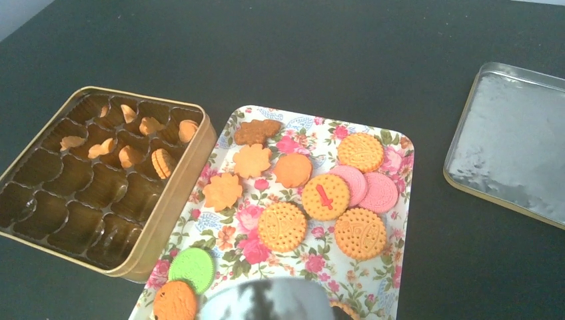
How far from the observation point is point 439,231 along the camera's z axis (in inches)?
10.63

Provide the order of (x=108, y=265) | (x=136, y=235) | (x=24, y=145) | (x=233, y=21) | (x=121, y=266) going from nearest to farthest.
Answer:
(x=121, y=266), (x=108, y=265), (x=136, y=235), (x=24, y=145), (x=233, y=21)

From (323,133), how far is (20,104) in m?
0.453

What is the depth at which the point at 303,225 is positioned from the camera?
0.272m

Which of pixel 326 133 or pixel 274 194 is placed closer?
pixel 274 194

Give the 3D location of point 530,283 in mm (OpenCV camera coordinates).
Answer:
(211, 103, 241)

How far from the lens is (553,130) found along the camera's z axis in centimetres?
31.0

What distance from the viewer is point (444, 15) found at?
42.9cm

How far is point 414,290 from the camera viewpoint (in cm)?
24.7

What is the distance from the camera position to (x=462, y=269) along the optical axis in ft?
0.826

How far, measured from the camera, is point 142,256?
0.813 feet

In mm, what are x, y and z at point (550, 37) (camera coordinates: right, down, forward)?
(364, -166, 384)

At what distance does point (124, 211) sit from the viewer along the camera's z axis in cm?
27.9

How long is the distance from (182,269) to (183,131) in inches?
5.66

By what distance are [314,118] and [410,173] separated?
0.392 feet

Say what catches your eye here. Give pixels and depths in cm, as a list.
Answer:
- square gold tin (176, 193): 27.9 cm
- floral tray (397, 266): 24.6 cm
- silver tin lid (513, 143): 30.5 cm
- cookies (284, 227): 27.4 cm

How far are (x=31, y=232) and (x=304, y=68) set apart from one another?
14.12 inches
